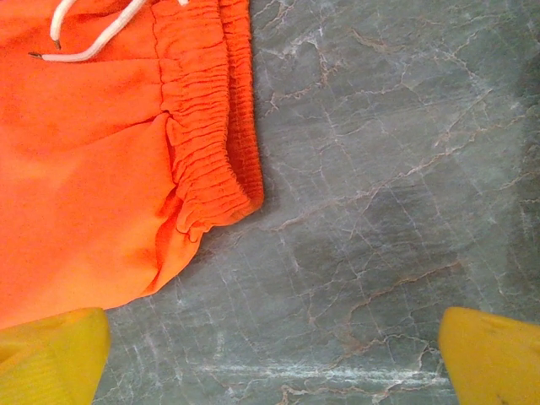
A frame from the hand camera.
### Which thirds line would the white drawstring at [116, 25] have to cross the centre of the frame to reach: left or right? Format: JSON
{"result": "right"}

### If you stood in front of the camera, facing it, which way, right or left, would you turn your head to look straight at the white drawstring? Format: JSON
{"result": "right"}

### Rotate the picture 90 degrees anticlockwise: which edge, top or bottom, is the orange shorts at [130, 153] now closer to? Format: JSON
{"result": "bottom"}

